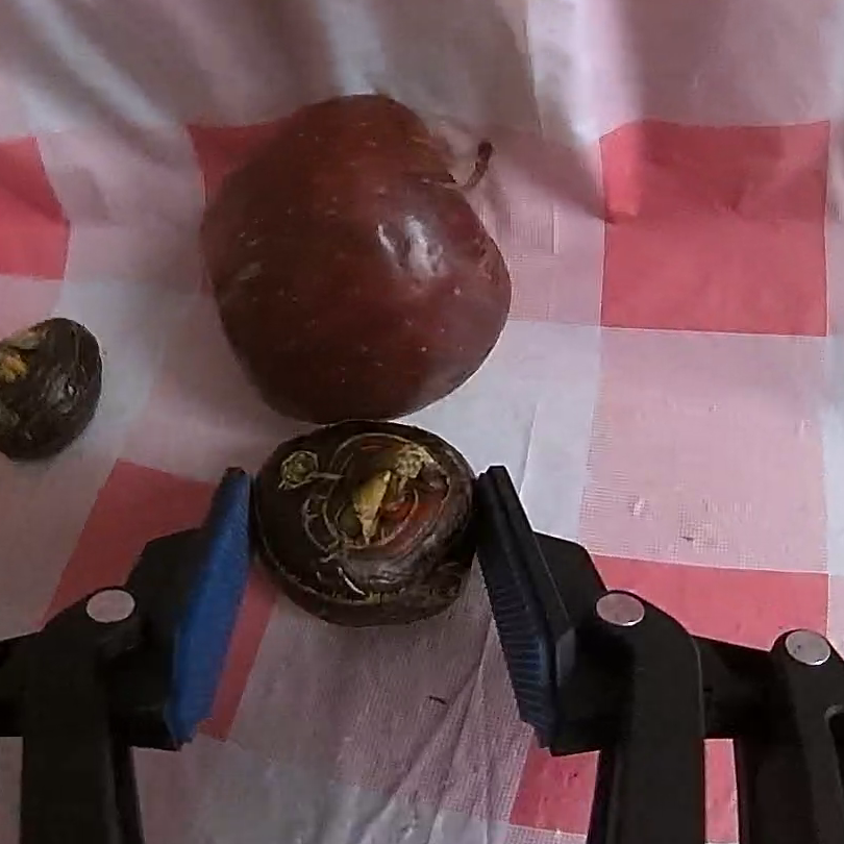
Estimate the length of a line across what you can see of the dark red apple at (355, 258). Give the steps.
Real span ≈ 5.5 cm
Opposite edges: (209, 280), (493, 239)
Apparent span = sqrt((493 - 209)^2 + (280 - 239)^2) = 287 px
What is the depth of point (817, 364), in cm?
12.2
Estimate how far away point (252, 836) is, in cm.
9.3
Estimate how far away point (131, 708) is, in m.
0.06
